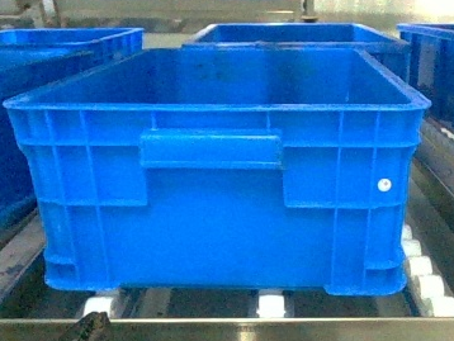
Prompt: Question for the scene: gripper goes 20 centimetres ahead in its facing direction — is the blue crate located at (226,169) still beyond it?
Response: yep

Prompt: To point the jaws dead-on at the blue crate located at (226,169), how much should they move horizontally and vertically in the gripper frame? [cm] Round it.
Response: left by 5, down by 9

